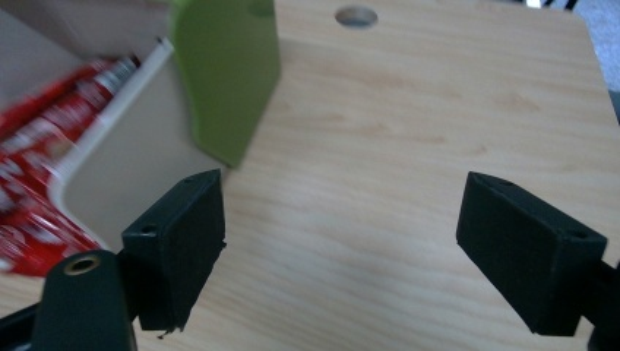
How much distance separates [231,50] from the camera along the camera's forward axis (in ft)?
0.637

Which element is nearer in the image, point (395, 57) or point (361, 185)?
point (361, 185)

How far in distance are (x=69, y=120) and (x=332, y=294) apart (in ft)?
0.587

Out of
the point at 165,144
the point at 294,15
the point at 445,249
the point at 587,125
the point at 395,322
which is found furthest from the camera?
the point at 294,15

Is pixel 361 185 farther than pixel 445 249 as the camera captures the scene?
Yes

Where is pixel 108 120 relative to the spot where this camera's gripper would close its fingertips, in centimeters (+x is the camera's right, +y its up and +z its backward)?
(-8.5, 2.7, -0.7)

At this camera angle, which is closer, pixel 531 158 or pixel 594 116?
pixel 531 158

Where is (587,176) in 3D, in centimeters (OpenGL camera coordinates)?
(21.0, -0.1, -23.9)

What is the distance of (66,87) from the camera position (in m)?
0.200

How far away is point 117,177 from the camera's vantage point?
0.130 metres

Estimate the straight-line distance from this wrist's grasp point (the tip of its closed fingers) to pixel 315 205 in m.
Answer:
0.116

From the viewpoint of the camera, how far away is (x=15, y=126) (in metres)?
0.182

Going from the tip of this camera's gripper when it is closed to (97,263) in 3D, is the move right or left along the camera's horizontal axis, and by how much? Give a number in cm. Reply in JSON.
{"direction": "left", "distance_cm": 5.1}

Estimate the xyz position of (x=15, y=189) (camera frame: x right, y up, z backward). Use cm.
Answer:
(-12.8, -0.6, -13.7)

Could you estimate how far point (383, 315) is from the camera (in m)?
0.185

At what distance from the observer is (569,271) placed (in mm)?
65

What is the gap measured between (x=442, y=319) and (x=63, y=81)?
0.278 meters

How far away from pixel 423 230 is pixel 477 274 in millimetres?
41

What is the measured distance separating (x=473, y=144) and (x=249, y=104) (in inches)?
7.17

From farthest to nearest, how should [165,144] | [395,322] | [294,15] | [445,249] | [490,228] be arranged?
[294,15] > [445,249] > [395,322] > [165,144] > [490,228]

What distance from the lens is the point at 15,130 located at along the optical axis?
179mm

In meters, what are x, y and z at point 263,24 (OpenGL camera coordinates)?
(-0.034, 0.114, -0.238)

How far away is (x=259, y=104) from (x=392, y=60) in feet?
0.495

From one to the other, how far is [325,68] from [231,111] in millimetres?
141

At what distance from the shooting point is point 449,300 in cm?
18.9

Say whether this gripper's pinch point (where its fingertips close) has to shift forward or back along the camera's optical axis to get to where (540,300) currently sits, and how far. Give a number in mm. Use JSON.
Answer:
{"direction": "back", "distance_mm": 43}

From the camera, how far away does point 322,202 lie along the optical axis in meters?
0.229
